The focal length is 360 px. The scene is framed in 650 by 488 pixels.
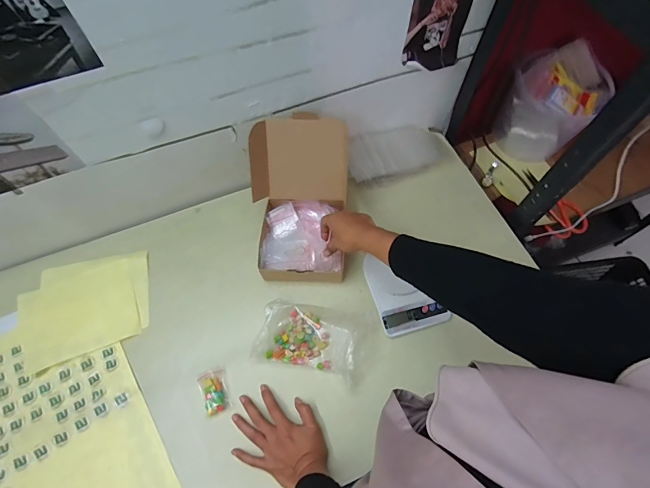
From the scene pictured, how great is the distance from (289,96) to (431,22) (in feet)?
0.892

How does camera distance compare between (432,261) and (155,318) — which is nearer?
(432,261)

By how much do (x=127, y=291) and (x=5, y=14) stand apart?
467 millimetres

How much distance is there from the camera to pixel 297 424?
2.001 ft

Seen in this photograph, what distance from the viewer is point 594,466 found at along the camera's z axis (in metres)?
0.191

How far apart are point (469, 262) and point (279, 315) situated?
1.128ft

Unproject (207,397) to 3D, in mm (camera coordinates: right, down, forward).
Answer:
(-202, 264, 628)

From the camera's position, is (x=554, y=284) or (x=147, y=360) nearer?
(x=554, y=284)

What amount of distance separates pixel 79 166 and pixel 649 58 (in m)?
0.824

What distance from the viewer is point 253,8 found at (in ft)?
1.641

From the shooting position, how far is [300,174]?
2.344ft

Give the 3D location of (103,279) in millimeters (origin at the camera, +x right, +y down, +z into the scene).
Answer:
(-437, 69, 718)

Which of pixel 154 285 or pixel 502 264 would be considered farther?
pixel 154 285

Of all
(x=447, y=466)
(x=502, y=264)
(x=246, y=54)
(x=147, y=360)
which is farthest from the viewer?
(x=147, y=360)

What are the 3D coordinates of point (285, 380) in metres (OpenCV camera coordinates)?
(-0.069, 0.242, 0.647)

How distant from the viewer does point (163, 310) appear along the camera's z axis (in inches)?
28.27

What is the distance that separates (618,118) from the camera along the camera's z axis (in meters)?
0.507

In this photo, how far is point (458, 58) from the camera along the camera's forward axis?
2.333 feet

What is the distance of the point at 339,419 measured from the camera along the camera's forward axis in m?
0.620

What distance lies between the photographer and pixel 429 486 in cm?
26.2

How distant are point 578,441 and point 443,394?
141 millimetres

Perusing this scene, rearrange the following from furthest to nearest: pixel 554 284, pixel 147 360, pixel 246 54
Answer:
pixel 147 360 > pixel 246 54 > pixel 554 284

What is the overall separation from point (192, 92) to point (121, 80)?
9.9 centimetres
